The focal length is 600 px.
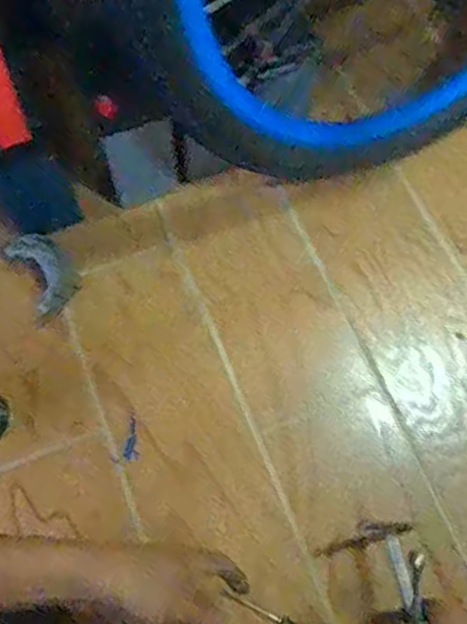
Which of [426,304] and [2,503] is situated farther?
[426,304]

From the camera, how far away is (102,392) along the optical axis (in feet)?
2.24

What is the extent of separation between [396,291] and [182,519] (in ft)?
1.18

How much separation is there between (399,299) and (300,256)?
0.13m

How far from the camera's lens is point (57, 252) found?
721 millimetres

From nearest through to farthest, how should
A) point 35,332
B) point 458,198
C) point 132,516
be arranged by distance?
1. point 132,516
2. point 35,332
3. point 458,198

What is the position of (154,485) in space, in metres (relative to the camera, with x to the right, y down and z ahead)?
(-0.085, 0.188, 0.645)

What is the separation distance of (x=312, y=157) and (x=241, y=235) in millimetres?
132

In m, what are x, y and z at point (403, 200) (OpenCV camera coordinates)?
(0.214, -0.141, 0.760)

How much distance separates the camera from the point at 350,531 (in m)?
0.63

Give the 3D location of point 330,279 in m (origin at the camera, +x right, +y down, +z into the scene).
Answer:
(0.116, -0.039, 0.722)

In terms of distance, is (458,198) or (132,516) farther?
(458,198)

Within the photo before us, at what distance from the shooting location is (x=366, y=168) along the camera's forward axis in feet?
2.54

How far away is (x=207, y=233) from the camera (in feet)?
2.46

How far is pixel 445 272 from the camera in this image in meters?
0.73

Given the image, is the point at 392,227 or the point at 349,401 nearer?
the point at 349,401

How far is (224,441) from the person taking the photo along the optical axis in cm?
66.2

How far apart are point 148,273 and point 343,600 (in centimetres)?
41.7

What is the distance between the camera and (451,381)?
66.9cm

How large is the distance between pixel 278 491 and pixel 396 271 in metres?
0.30

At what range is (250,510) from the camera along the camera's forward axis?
25.04 inches

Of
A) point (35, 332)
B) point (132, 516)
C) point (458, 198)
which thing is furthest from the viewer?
point (458, 198)

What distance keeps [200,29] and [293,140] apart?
0.748 feet
